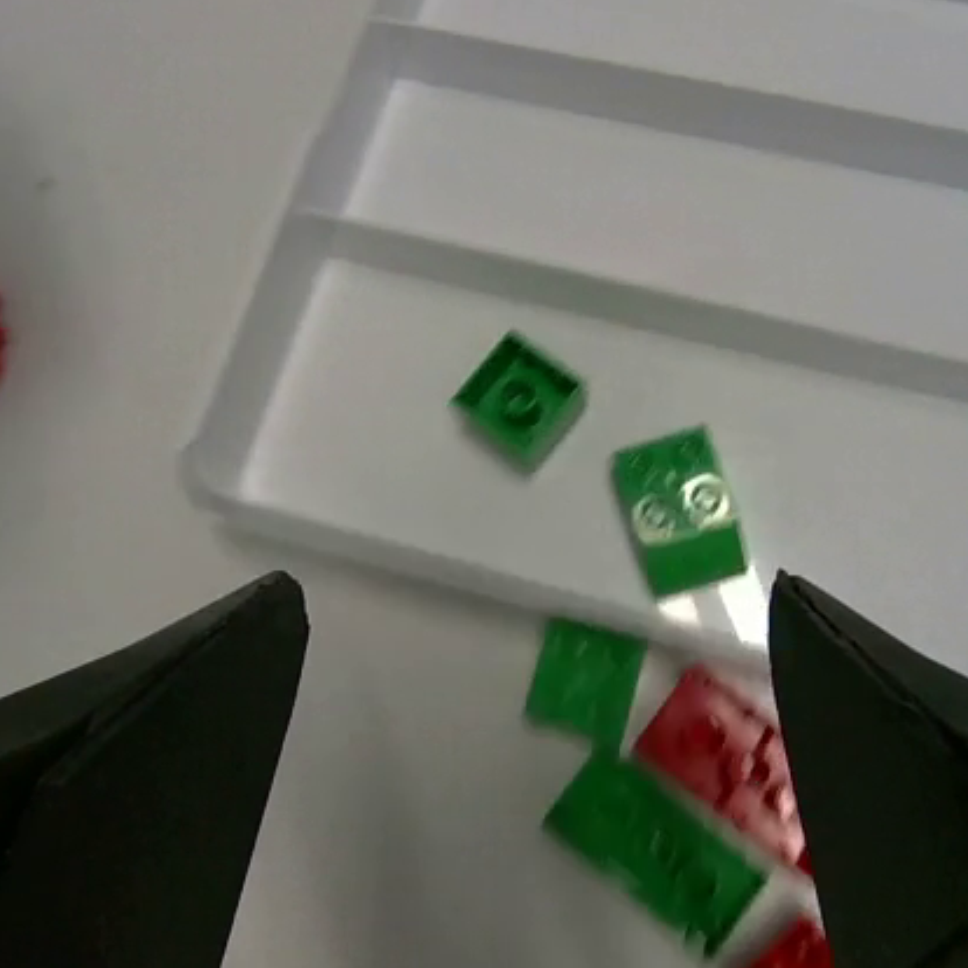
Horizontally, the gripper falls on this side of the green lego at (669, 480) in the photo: left
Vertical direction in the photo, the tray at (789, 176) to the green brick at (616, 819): down.
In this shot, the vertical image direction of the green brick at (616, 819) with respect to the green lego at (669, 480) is down.
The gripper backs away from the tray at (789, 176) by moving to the left.
